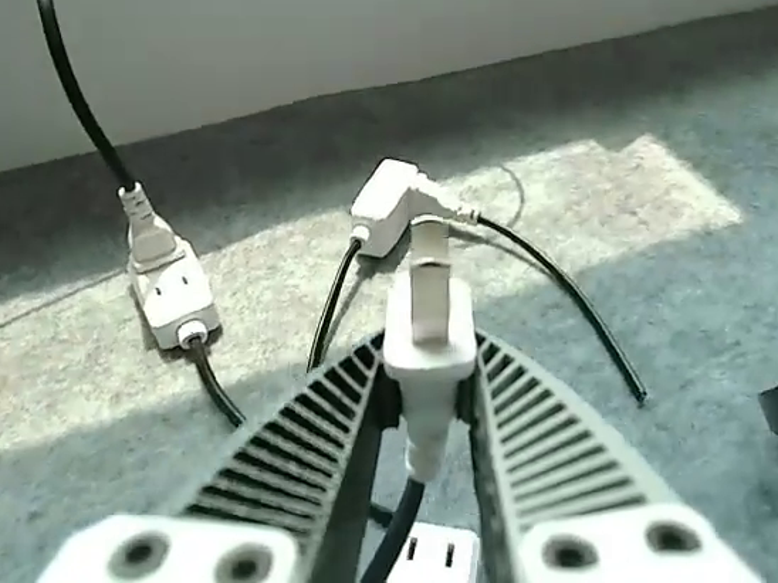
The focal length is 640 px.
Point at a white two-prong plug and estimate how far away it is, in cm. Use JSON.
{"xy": [169, 284], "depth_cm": 29.2}
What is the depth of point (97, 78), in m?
0.382
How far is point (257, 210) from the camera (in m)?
0.361
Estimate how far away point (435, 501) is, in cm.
23.0
